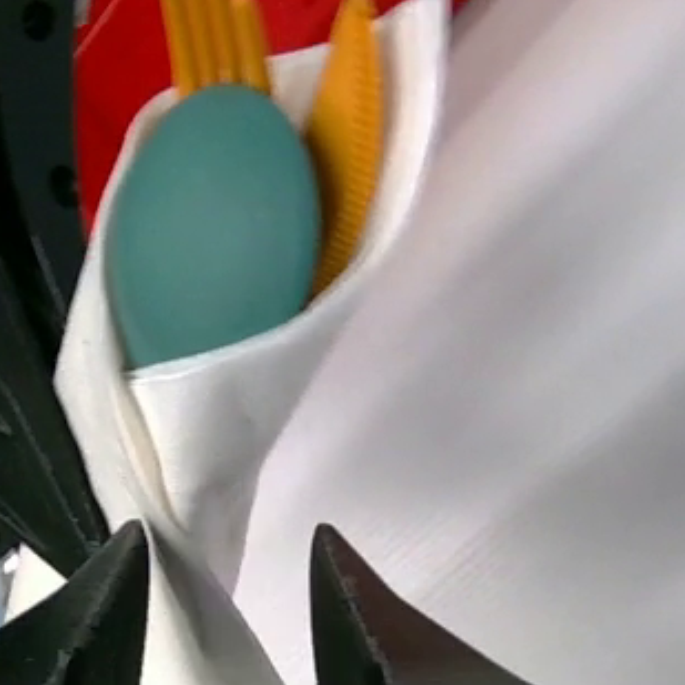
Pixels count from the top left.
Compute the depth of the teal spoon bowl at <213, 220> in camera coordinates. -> 11.8 centimetres
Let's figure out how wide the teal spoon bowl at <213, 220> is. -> 3.2 centimetres
